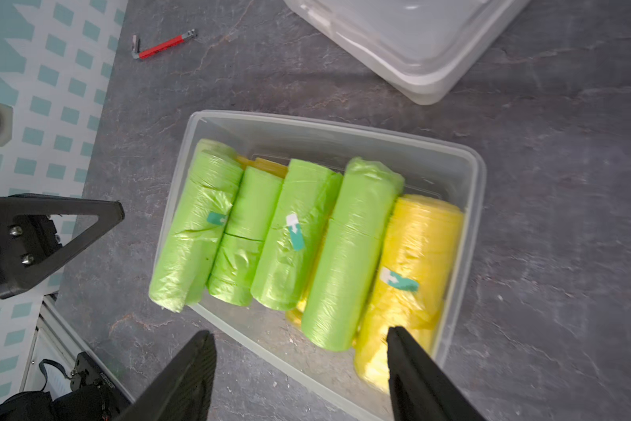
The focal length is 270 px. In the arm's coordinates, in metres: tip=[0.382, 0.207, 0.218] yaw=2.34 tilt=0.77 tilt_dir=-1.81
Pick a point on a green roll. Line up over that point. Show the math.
Green roll: pixel (371, 187)
Going straight down, the gripper lands at: (373, 295)
Gap right in the image ~ 0.004 m
Gap up in the image ~ 0.077 m
Image right, in the arm's axes = (cos(yaw), sin(yaw)) = (cos(2.34), sin(2.34)) = (-0.696, 0.718)
Image up, in the arm's axes = (-sin(yaw), cos(yaw)) = (-0.718, -0.696)
Move = gap right * image right + gap up * image up = 0.004 * (-0.696, 0.718) + 0.077 * (-0.718, -0.696) = (-0.058, -0.051) m
Goal = tip + move = (0.382, 0.207) + (-0.058, -0.051) = (0.324, 0.156) m
Length of the move = sqrt((-0.058)**2 + (-0.051)**2) = 0.077 m
Lined up before the move (within 0.02 m)? 0.077 >= 0.02, so no
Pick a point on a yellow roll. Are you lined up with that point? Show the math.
Yellow roll: pixel (424, 227)
Going straight down, the gripper lands at: (373, 295)
Gap right in the image ~ 0.039 m
Gap up in the image ~ 0.047 m
Image right, in the arm's axes = (cos(yaw), sin(yaw)) = (cos(2.34), sin(2.34)) = (-0.696, 0.718)
Image up, in the arm's axes = (-sin(yaw), cos(yaw)) = (-0.718, -0.696)
Move = gap right * image right + gap up * image up = 0.039 * (-0.696, 0.718) + 0.047 * (-0.718, -0.696) = (-0.061, -0.005) m
Goal = tip + move = (0.382, 0.207) + (-0.061, -0.005) = (0.321, 0.202) m
Length of the move = sqrt((-0.061)**2 + (-0.005)**2) = 0.061 m
Lined up (within 0.02 m)? 0.061 >= 0.02, so no
